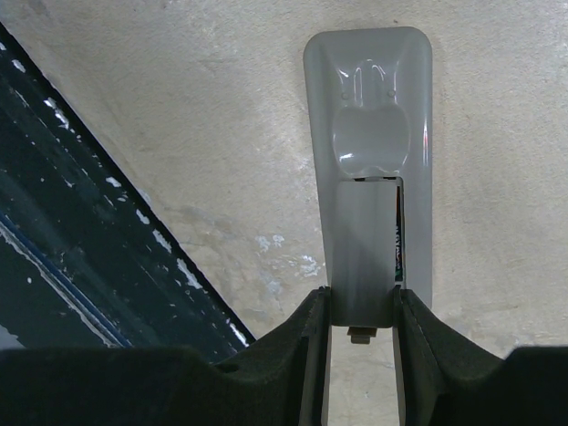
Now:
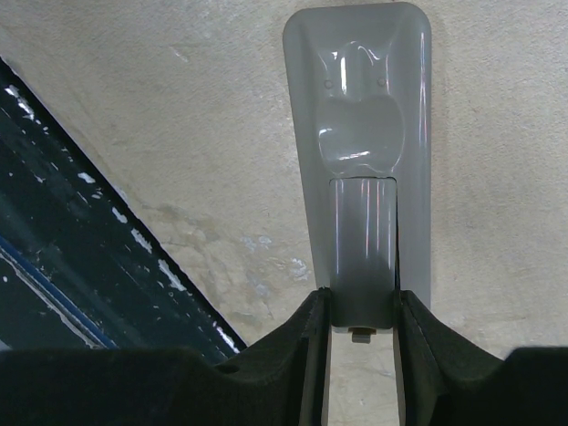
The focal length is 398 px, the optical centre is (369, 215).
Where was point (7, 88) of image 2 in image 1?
[46, 100]
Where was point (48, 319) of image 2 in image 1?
[68, 319]
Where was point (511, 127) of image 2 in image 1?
[500, 131]
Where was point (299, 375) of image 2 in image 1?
on the gripper
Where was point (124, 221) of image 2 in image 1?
[146, 222]
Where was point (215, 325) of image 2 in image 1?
[228, 321]
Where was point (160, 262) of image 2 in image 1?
[179, 261]
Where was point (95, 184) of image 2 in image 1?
[121, 188]
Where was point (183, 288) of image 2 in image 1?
[199, 286]
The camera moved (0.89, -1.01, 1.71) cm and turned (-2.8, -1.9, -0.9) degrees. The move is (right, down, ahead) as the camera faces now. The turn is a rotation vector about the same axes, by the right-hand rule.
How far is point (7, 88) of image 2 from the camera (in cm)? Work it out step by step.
In image 1: (46, 100)
Lens distortion: small
Without the rotation = (46, 100) rotated by (2.8, 1.9, 0.9) degrees = (65, 77)
Disparity in x = 65 - 7 = 58 px
Pixels from centre = 65 - 369 = -304 px
Depth = (focal length * move right - pixels from centre * move ahead) / disparity = (398 * 0.89 - (-304) * 1.71) / 58 = (354.22 - (-519.84)) / 58 = 874.06 / 58 = 15.1 cm
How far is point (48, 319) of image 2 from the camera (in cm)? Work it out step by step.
In image 1: (68, 319)
Lens distortion: small
Without the rotation = (68, 319) rotated by (2.8, 1.9, 0.9) degrees = (90, 292)
Disparity in x = 90 - 48 = 42 px
Pixels from centre = 90 - 369 = -279 px
Depth = (focal length * move right - pixels from centre * move ahead) / disparity = (398 * 0.89 - (-279) * 1.71) / 42 = (354.22 - (-477.09)) / 42 = 831.31 / 42 = 19.8 cm
